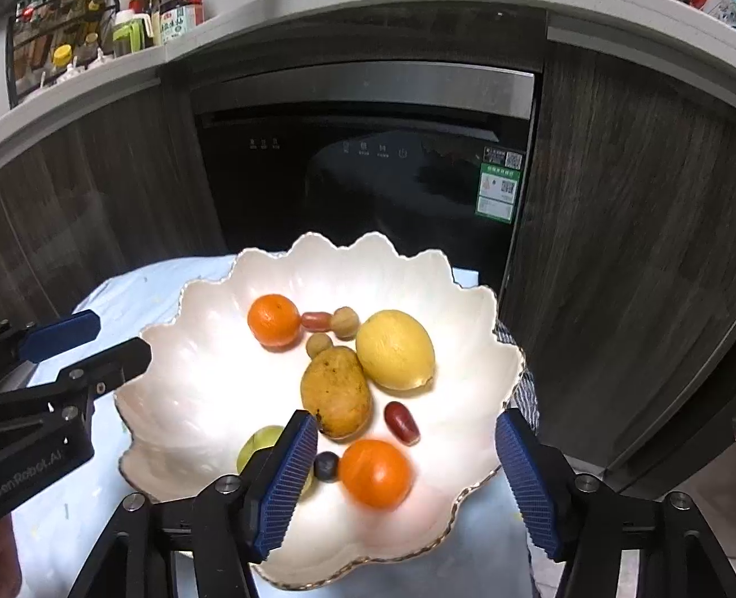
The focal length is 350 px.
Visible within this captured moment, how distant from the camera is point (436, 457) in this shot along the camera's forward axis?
203mm

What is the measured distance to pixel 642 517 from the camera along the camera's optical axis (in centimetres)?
4.9

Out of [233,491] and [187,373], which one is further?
[187,373]

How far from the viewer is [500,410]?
0.589ft

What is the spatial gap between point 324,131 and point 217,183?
310 mm

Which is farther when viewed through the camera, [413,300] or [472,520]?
[413,300]

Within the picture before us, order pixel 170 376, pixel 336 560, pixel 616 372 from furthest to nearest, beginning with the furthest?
pixel 616 372 > pixel 170 376 > pixel 336 560

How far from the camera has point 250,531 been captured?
6.1 centimetres

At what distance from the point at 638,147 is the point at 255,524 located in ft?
1.261

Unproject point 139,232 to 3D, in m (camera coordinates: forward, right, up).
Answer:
(0.572, -0.456, 0.137)

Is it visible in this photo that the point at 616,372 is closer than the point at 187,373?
No

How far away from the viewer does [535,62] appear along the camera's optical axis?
0.809 feet

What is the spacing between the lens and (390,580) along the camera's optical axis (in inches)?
6.05

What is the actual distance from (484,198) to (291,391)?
28.8 cm

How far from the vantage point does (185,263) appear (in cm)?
43.5

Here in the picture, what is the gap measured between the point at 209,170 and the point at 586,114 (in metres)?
0.638

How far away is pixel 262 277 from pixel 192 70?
0.482m

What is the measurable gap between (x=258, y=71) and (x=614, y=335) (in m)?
0.618

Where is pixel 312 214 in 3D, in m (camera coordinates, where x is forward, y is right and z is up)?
(0.537, -0.089, 0.134)

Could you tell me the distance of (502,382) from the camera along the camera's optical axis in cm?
19.6

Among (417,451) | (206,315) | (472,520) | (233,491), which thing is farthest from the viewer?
(206,315)

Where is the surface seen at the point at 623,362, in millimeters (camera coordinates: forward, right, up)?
(375, 347, -82)

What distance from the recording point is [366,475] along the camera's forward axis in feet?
0.590
